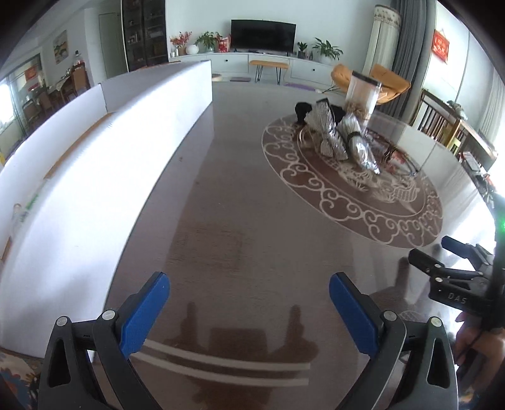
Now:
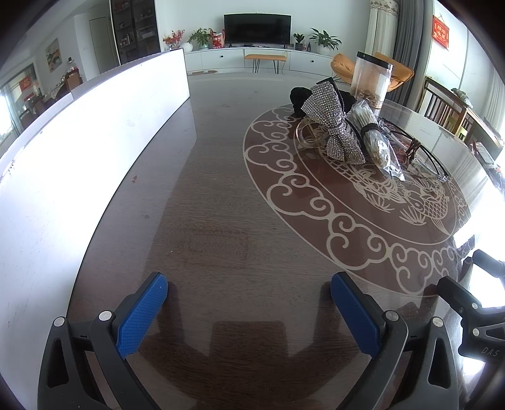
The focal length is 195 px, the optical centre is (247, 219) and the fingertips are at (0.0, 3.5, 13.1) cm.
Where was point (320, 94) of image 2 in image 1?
[317, 110]
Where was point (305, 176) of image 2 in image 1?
[305, 165]
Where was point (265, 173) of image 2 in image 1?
[278, 161]
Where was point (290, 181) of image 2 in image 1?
[295, 167]
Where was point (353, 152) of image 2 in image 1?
[339, 151]
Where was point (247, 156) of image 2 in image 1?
[265, 150]
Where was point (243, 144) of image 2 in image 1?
[262, 141]
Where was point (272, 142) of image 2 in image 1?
[282, 141]
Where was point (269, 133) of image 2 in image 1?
[279, 136]
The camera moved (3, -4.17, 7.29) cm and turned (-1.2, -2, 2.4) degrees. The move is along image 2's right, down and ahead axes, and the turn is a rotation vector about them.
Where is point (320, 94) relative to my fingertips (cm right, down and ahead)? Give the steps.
Match in image 1: (317, 110)
Lens distortion: too large to triangulate
Depth by eye ≈ 14.3 cm
Right of the camera ≈ 6.7 cm
Down from the camera ≈ -11.5 cm
Offset = (right, down, depth) - fingertips = (6.7, -11.5, 14.3) - (0.0, 3.5, 13.1) = (6.7, -15.0, 1.2) cm
Would closing now pinch that exact spot? no
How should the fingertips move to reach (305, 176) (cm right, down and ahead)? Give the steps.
Match in image 1: (305, 165)
Lens distortion: too large to triangulate
Depth by eye ≈ 16.9 cm
Right of the camera ≈ 5.2 cm
Down from the camera ≈ -3.9 cm
Offset = (right, down, depth) - fingertips = (5.2, -3.9, 16.9) - (0.0, 3.5, 13.1) = (5.2, -7.4, 3.8) cm
Would closing now pinch that exact spot? no
